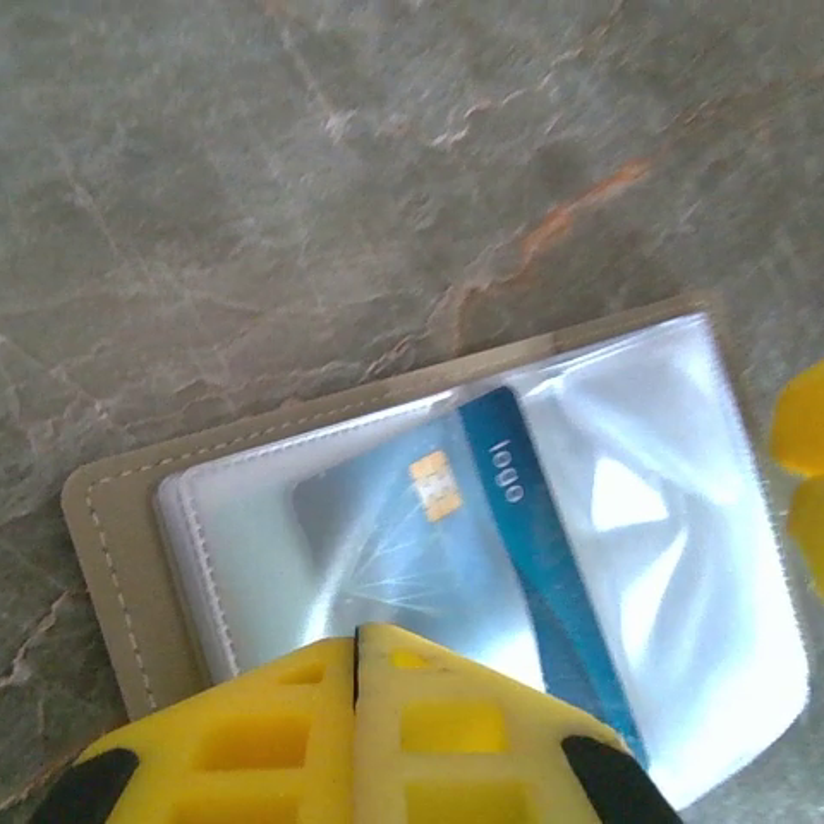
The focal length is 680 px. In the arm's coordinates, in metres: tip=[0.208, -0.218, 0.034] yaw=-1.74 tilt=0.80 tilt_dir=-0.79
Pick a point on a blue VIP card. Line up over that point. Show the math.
Blue VIP card: at (433, 533)
Where the gripper would land: (307, 643)
Gap right in the picture ≈ 0.022 m
Gap up in the picture ≈ 0.018 m
Picture right, in the arm's axes = (cos(yaw), sin(yaw)) = (cos(-1.74), sin(-1.74)) = (-0.168, -0.986)
Picture up, in the arm's axes = (-sin(yaw), cos(yaw)) = (0.986, -0.168)
Move = gap right · picture right + gap up · picture up = 0.022 · (-0.168, -0.986) + 0.018 · (0.986, -0.168) = (0.014, -0.025) m
Goal = tip + move = (0.208, -0.218) + (0.014, -0.025) = (0.222, -0.243) m
Length of the move = √(0.014² + (-0.025)²) = 0.029 m
Lined up to begin with (within 0.02 m)? 0.029 ≥ 0.02, so no
